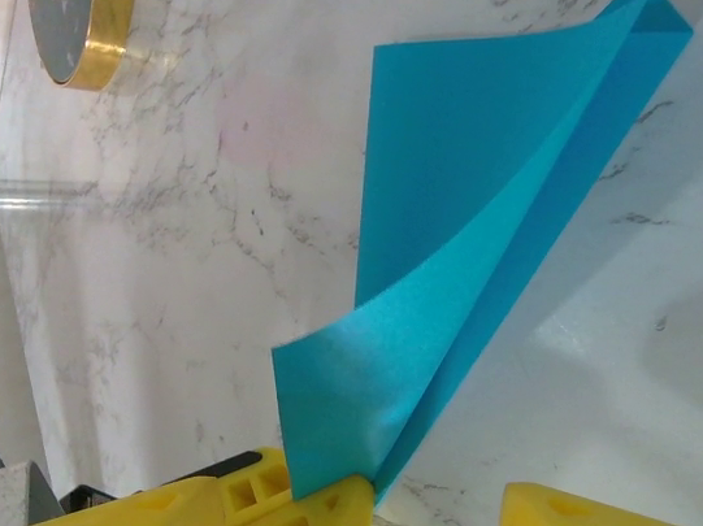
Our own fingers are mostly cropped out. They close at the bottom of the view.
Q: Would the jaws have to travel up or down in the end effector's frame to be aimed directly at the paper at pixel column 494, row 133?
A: up
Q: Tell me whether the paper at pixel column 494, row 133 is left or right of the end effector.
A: right
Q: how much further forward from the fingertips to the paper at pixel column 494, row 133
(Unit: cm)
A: approx. 6.6 cm
